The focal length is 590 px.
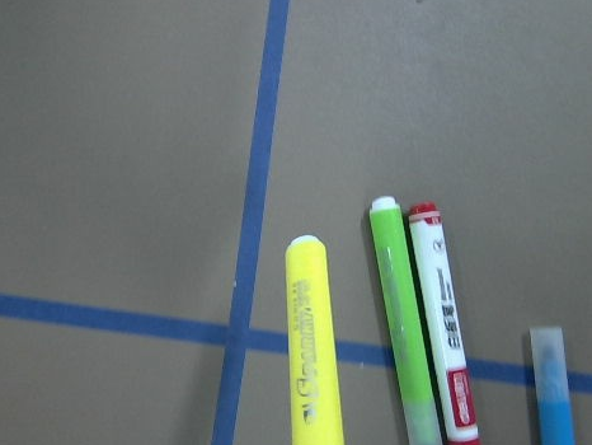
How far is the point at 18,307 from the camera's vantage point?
268mm

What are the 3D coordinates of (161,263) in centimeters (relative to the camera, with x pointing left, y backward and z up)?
(6.4, -28.1, -2.0)

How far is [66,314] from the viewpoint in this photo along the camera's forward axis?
271 mm

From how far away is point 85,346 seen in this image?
10.64 inches

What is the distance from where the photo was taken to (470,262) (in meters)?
0.307

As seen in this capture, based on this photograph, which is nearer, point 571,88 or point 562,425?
point 562,425

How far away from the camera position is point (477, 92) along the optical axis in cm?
31.9

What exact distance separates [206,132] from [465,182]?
0.137 metres

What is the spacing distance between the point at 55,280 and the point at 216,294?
0.075 metres

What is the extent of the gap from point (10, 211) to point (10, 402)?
8.7cm

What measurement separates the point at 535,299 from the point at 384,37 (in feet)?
0.520

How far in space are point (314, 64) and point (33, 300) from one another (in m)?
0.180

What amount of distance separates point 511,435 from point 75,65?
285 mm

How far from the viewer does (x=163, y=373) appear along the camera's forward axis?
27.4 cm

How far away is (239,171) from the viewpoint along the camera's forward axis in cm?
29.3

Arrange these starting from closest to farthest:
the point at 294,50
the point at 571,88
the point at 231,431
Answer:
the point at 231,431 < the point at 294,50 < the point at 571,88

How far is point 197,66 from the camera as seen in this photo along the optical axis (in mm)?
296

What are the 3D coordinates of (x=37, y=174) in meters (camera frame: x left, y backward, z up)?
(0.122, -0.277, 0.023)

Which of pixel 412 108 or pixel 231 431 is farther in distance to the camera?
pixel 412 108

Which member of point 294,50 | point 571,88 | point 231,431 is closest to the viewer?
point 231,431

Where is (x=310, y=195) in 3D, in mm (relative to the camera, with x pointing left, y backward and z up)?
(-7, -298, 14)

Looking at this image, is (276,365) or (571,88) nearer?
(276,365)

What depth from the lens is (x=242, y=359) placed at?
281mm
